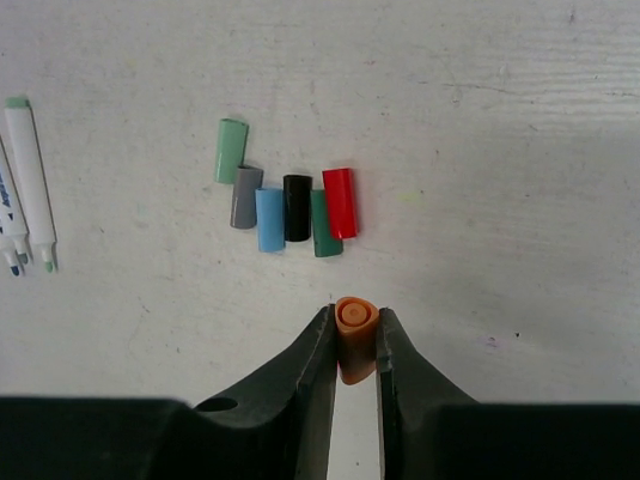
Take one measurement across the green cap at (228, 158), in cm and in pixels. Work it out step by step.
True span ≈ 3.0 cm
Edge pixels: (224, 182), (235, 119)
Apparent span = √((235 − 224)² + (182 − 119)²) = 64 px
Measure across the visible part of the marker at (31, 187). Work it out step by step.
True span ≈ 11.2 cm
Edge pixels: (14, 97), (48, 271)
Apparent span = √((48 − 14)² + (271 − 97)²) = 177 px
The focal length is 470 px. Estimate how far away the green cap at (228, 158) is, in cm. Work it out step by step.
Depth = focal length × true span / apparent span = 470 × 3.0 / 64 = 22.0 cm
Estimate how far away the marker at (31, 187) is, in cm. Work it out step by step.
Depth = focal length × true span / apparent span = 470 × 11.2 / 177 = 29.7 cm
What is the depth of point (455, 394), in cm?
8.4
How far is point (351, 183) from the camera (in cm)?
20.4
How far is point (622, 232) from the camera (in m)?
0.168
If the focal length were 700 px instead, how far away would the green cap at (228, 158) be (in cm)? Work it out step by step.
Depth = focal length × true span / apparent span = 700 × 3.0 / 64 = 32.8 cm
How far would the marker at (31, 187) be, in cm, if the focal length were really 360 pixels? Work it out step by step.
Depth = focal length × true span / apparent span = 360 × 11.2 / 177 = 22.8 cm
